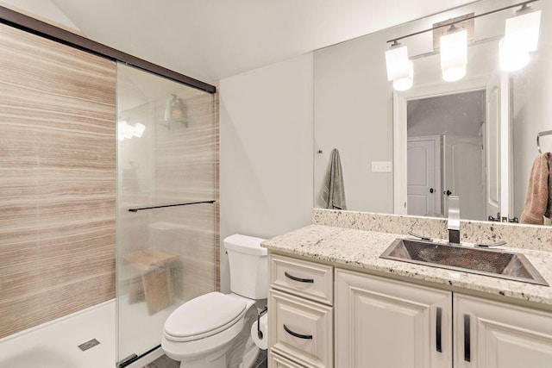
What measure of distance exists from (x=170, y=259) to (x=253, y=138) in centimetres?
113

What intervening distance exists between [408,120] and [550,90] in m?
0.57

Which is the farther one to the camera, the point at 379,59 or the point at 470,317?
the point at 379,59

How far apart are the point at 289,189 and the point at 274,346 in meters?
0.98

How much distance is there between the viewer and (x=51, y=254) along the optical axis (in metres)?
1.87

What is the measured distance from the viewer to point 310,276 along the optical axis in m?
1.16

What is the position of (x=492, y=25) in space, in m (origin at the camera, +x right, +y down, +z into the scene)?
(1.05, -0.77, 1.27)

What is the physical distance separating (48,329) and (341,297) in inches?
81.0

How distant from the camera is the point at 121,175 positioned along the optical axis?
1670 millimetres

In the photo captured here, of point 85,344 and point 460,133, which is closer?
point 460,133

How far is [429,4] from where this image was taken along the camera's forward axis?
1.35m

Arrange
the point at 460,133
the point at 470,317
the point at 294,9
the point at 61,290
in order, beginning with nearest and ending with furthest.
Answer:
the point at 470,317 → the point at 460,133 → the point at 294,9 → the point at 61,290

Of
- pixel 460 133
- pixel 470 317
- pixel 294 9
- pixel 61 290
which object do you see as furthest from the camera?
pixel 61 290

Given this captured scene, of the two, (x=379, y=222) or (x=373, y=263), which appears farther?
(x=379, y=222)

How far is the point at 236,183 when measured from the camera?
7.16ft

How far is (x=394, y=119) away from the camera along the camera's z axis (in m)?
1.50

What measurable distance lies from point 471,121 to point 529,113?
0.72ft

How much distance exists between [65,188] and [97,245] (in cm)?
50

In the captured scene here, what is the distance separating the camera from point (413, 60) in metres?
1.46

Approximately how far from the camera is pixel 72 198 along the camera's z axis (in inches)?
77.1

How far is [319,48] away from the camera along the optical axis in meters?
1.72

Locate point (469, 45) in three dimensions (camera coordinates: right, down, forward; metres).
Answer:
(0.96, -0.69, 1.31)

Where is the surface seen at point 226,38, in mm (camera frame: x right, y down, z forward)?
(-365, -1074, 1935)
